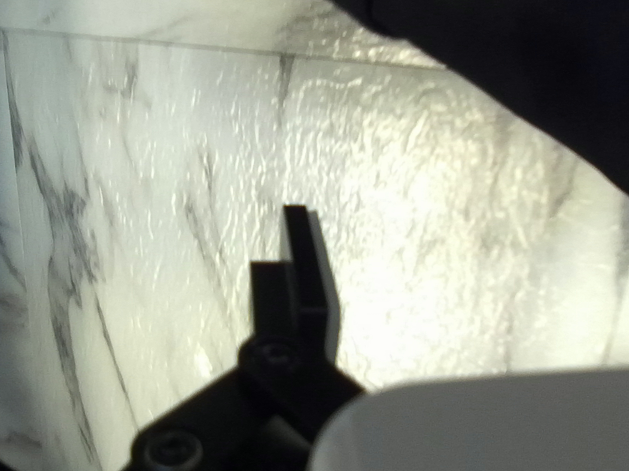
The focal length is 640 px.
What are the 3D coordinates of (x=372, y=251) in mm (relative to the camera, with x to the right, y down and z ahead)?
(22, 6, 265)

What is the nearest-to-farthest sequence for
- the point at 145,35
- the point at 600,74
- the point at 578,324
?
1. the point at 600,74
2. the point at 578,324
3. the point at 145,35

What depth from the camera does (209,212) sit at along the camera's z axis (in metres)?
0.30

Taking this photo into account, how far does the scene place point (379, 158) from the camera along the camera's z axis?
0.828 feet

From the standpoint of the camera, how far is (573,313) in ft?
0.77

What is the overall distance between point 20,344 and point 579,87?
355 millimetres

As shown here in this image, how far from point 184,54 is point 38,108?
0.11m

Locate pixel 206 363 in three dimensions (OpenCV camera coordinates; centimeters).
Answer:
(-5.4, 6.5, 32.7)

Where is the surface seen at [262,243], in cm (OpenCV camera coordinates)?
(-2.3, 0.3, 29.0)

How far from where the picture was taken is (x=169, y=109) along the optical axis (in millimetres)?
294

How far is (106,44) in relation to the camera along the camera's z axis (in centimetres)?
30.1

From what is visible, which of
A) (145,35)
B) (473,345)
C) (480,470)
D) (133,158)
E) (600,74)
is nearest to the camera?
(480,470)

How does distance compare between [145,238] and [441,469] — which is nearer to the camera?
[441,469]

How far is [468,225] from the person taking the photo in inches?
9.61

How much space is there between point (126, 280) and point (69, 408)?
0.12 meters

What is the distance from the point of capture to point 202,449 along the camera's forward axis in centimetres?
9.5

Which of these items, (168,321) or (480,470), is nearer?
(480,470)

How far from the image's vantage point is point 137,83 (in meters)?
0.30

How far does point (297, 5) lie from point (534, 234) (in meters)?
0.12

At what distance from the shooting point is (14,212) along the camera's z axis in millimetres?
369

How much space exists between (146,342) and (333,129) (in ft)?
0.54

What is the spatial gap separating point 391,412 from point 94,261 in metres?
0.30

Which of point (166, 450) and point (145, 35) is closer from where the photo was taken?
point (166, 450)
